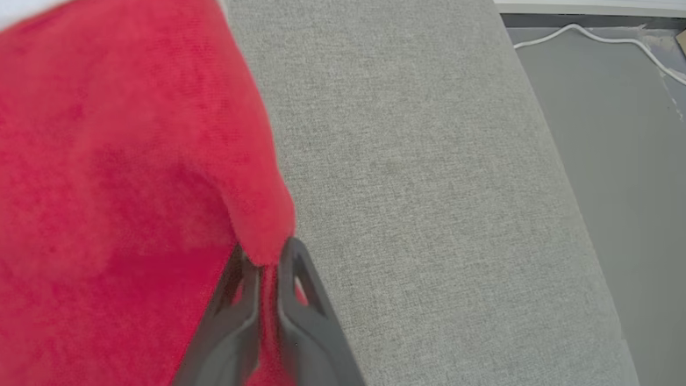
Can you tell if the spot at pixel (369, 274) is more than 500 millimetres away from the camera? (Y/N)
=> N.
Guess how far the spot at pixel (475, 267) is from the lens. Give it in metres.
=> ~0.231 metres.
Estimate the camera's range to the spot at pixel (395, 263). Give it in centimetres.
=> ~21.5 centimetres.
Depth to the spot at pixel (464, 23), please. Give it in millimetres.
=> ~300 millimetres.
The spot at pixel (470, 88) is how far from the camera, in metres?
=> ~0.277 metres.
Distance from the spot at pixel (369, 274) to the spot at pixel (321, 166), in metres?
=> ~0.058 metres.
